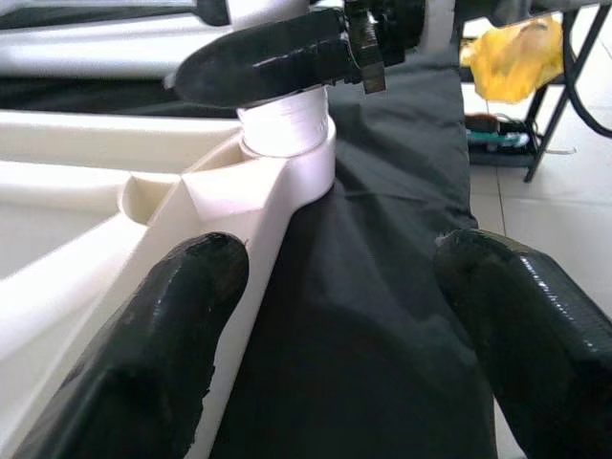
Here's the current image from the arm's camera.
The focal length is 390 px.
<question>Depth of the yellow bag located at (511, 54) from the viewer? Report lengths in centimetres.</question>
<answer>84.2 cm.</answer>
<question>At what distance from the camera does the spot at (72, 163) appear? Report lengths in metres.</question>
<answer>0.242 m from the camera.</answer>
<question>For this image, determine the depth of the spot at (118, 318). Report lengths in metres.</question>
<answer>It's about 0.063 m away.</answer>
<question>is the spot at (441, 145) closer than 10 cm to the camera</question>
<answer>No</answer>
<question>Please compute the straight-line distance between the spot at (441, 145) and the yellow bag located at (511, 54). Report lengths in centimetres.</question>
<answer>My estimate is 76.3 cm.</answer>
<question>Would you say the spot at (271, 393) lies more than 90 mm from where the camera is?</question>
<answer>Yes</answer>
